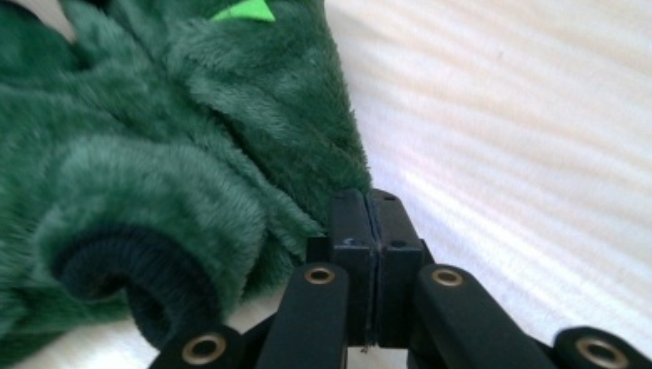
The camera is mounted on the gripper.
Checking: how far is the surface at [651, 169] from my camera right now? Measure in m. Roughly 0.133 m
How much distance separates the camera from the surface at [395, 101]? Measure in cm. Roughly 15.6 cm
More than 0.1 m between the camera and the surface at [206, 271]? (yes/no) No
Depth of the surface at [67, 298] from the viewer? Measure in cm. Roughly 11.3 cm
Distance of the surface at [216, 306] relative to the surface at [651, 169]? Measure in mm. Roughly 157 mm
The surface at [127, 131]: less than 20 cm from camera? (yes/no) Yes
